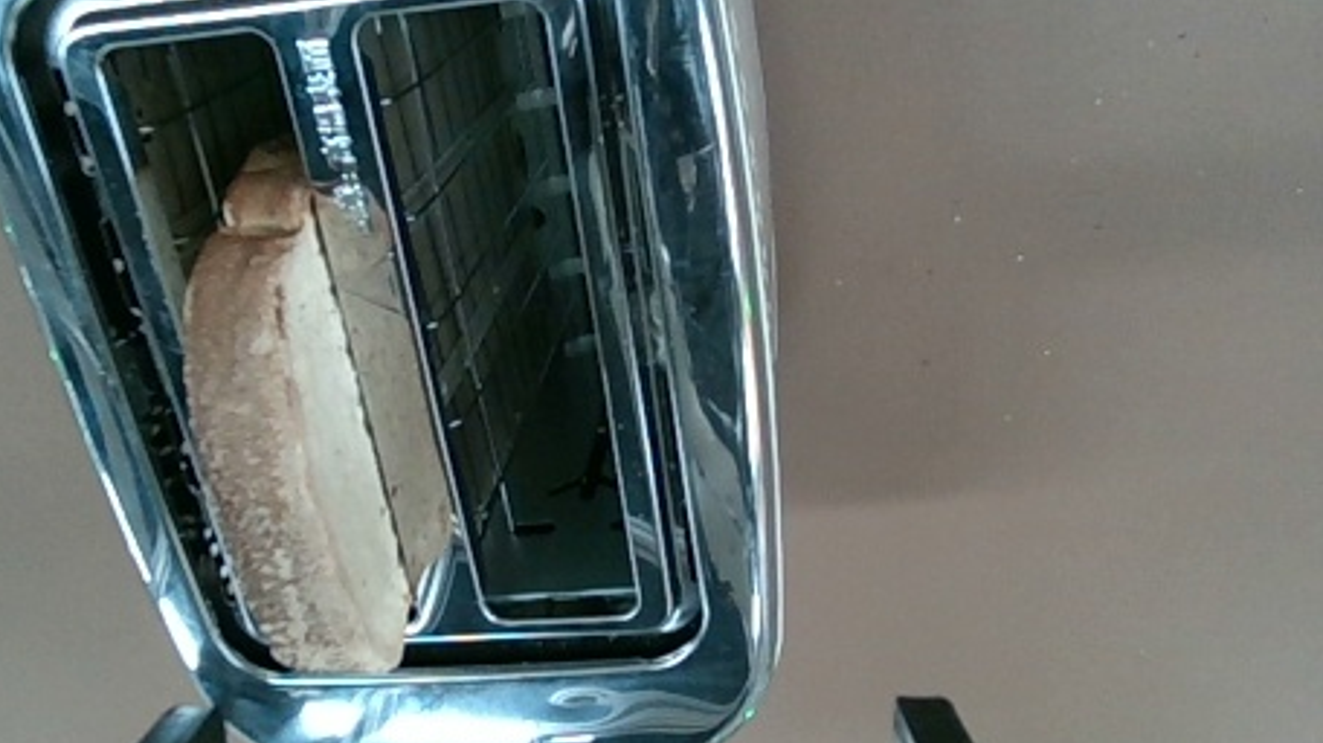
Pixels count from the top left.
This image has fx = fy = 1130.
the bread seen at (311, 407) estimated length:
105 millimeters
